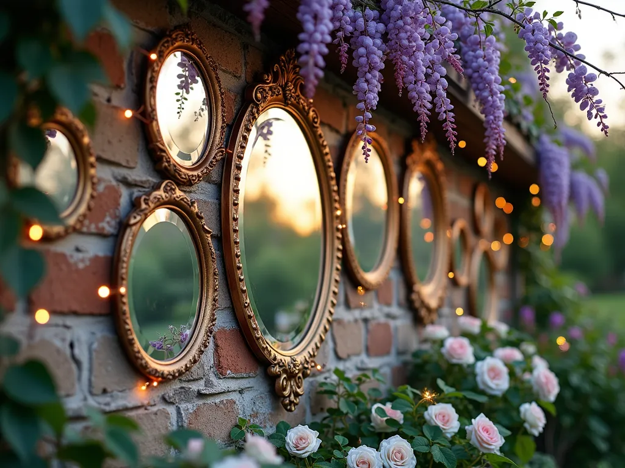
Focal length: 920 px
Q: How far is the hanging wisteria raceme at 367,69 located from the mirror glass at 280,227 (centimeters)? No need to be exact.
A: 42
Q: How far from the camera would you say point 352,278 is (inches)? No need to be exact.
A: 87
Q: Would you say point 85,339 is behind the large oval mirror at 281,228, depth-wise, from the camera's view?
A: Nope.
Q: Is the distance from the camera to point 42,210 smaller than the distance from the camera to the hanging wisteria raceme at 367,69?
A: Yep.
